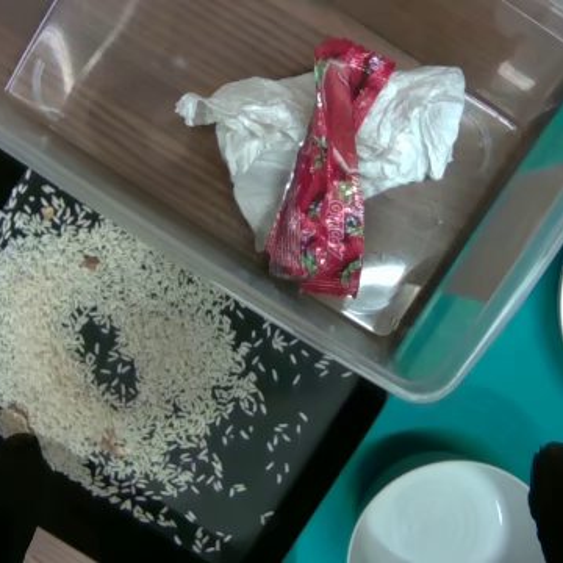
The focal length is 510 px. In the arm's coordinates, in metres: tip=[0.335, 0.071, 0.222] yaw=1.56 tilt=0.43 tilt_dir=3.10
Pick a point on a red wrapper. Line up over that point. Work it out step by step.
Red wrapper: pixel (315, 243)
Where the gripper would land: (284, 327)
Offset right in the picture ≈ 0.015 m
Offset up in the picture ≈ 0.050 m
Picture right, in the arm's axes = (cos(yaw), sin(yaw)) = (cos(1.56), sin(1.56)) = (0.011, 1.000)
Picture up, in the arm's axes = (-sin(yaw), cos(yaw)) = (-1.000, 0.011)
Move = offset right * picture right + offset up * picture up = 0.015 * (0.011, 1.000) + 0.050 * (-1.000, 0.011) = (-0.050, 0.016) m
New position = tip + move = (0.335, 0.071) + (-0.050, 0.016) = (0.285, 0.087) m
Length of the move = sqrt((-0.050)^2 + 0.016^2) = 0.052 m
Lined up already (within 0.02 m)? 0.052 >= 0.02, so no
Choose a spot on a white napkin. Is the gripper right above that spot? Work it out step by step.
White napkin: pixel (260, 110)
Where the gripper would land: (284, 327)
Offset right in the picture ≈ -0.013 m
Offset up in the picture ≈ 0.118 m
Picture right, in the arm's axes = (cos(yaw), sin(yaw)) = (cos(1.56), sin(1.56)) = (0.011, 1.000)
Picture up, in the arm's axes = (-sin(yaw), cos(yaw)) = (-1.000, 0.011)
Move = offset right * picture right + offset up * picture up = -0.013 * (0.011, 1.000) + 0.118 * (-1.000, 0.011) = (-0.118, -0.012) m
New position = tip + move = (0.335, 0.071) + (-0.118, -0.012) = (0.217, 0.059) m
Length of the move = sqrt((-0.118)^2 + (-0.012)^2) = 0.119 m
Lined up (within 0.02 m)? 0.119 >= 0.02, so no
